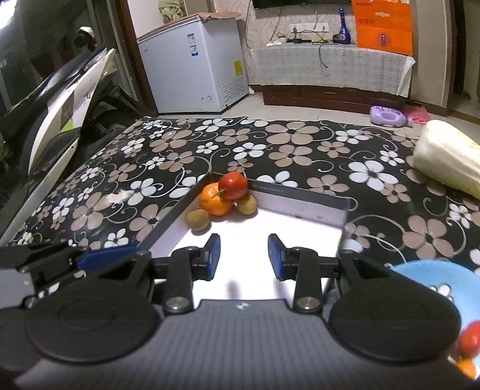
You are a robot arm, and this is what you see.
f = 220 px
Find the depth of the red fruit seen at <232, 184>.
A. 79 mm
B. 412 mm
C. 137 mm
D. 237 mm
Answer: D. 237 mm
Estimate the red fruit seen at <232, 184>'s real width, not how big it looks in the image.
A. 332 mm
B. 153 mm
C. 70 mm
D. 32 mm
Answer: D. 32 mm
